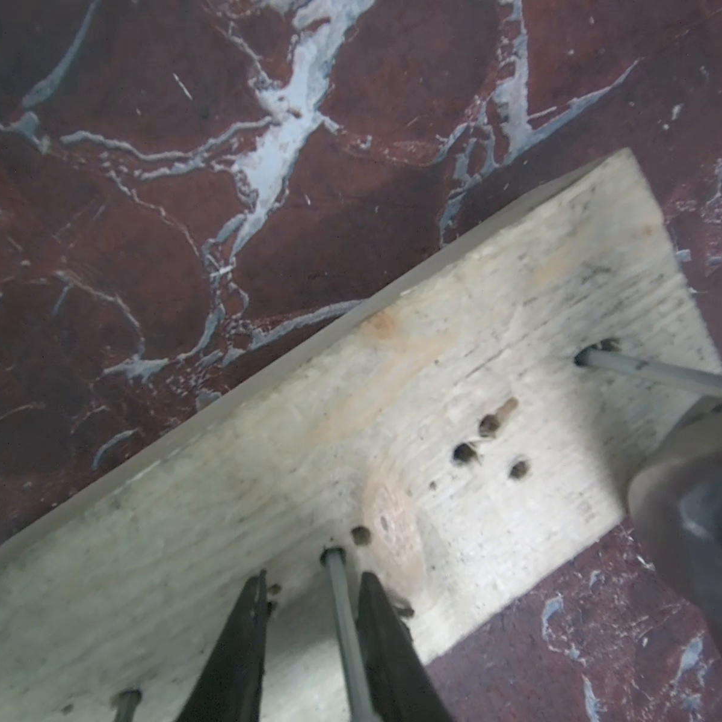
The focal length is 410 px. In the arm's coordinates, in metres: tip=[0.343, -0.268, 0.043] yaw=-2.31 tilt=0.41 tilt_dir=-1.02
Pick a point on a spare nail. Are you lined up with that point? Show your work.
Spare nail: at (343, 619)
Where the gripper would land: (308, 580)
Error right in the image: about 0.006 m
Error up in the image: about 0.000 m
Image right, in the arm's axes = (cos(yaw), sin(yaw)) = (cos(-2.31), sin(-2.31)) = (-0.674, -0.739)
Image up, in the arm's axes = (-sin(yaw), cos(yaw)) = (0.739, -0.674)
Move = error right * image right + error up * image up = 0.006 * (-0.674, -0.739) + 0.000 * (0.739, -0.674) = (-0.004, -0.004) m
New position = tip + move = (0.343, -0.268) + (-0.004, -0.004) = (0.339, -0.272) m
Length of the move = sqrt((-0.004)^2 + (-0.004)^2) = 0.006 m
Lined up (within 0.02 m)? 0.006 < 0.02, so yes
